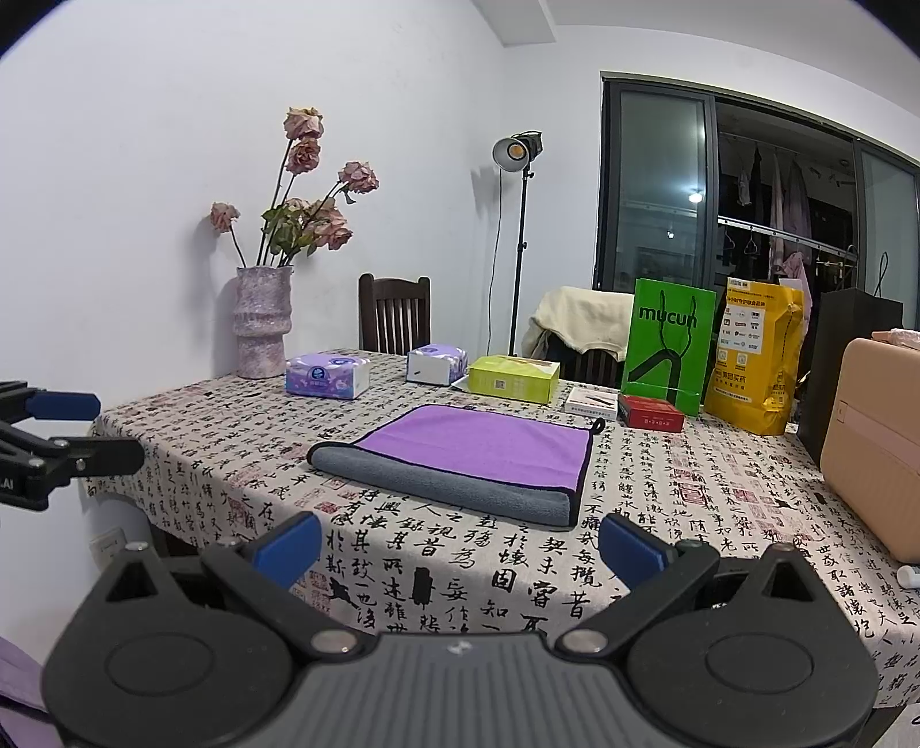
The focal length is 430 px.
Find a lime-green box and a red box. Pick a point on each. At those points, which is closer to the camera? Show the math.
Lime-green box: at (532, 380), depth ≈ 80.4 cm
Red box: at (637, 411), depth ≈ 70.4 cm
Depths: 70.4 < 80.4
Closer to the camera: red box
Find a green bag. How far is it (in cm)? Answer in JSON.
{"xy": [672, 317], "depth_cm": 78.7}
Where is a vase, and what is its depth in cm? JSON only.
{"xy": [263, 289], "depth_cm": 78.4}
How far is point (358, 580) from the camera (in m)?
0.367
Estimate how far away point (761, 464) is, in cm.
56.9
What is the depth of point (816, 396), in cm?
64.0
